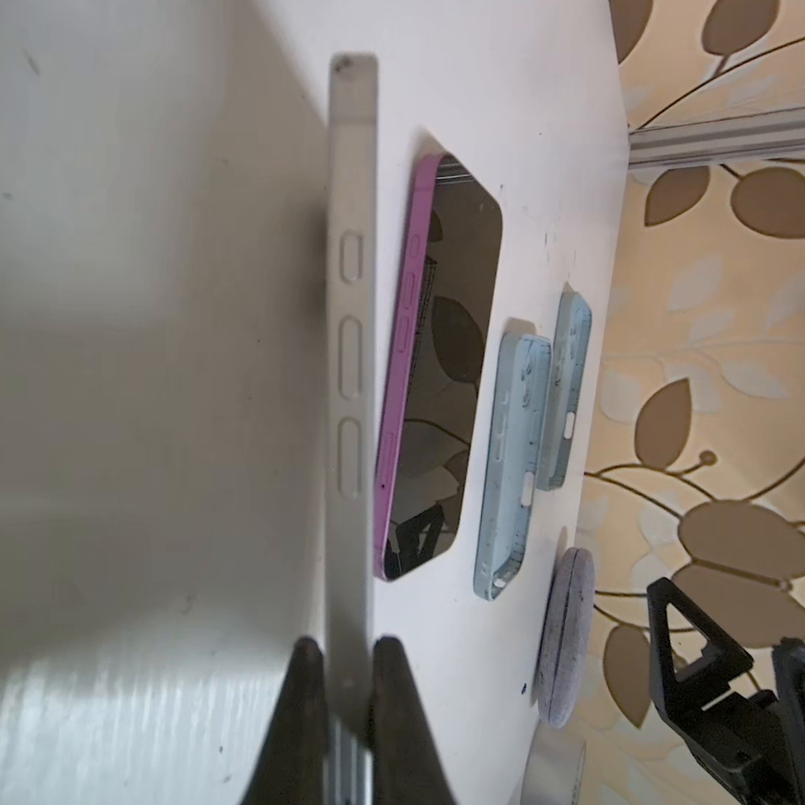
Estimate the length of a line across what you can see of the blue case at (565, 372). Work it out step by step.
Physical size ≈ 15.4 cm
Opposite edges: (547, 490), (578, 294)
Size in the image = √((578 − 547)² + (490 − 294)²) = 198 px
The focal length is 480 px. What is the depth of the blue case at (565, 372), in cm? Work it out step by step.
Depth = focal length × physical size / size in the image = 480 × 15.4 / 198 = 37.3 cm
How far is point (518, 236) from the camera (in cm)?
27.6
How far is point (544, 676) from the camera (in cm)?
46.7
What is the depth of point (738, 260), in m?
0.58
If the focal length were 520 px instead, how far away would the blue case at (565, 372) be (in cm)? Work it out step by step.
Depth = focal length × physical size / size in the image = 520 × 15.4 / 198 = 40.4 cm
